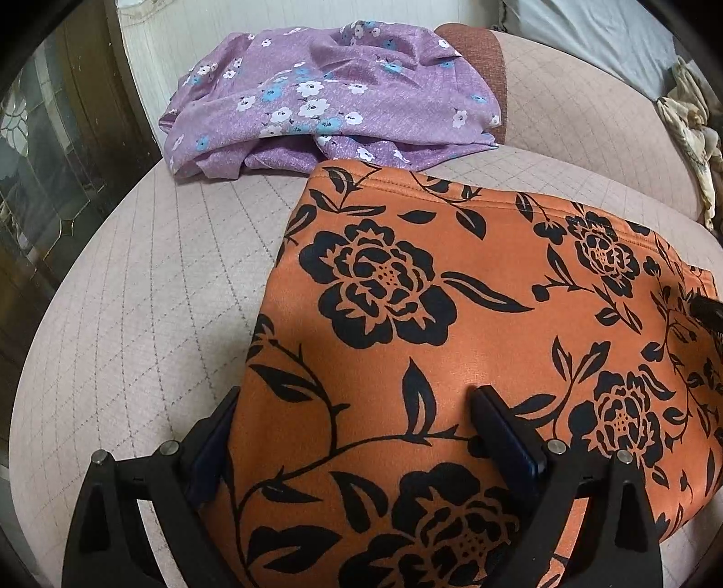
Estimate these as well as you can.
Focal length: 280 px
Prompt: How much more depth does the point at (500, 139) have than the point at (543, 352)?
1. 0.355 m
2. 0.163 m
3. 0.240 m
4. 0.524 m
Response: 3

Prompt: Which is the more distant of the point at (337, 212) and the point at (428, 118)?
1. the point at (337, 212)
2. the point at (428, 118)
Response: 2

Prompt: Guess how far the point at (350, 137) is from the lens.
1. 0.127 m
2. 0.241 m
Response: 2

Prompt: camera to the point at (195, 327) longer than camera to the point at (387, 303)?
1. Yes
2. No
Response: 1

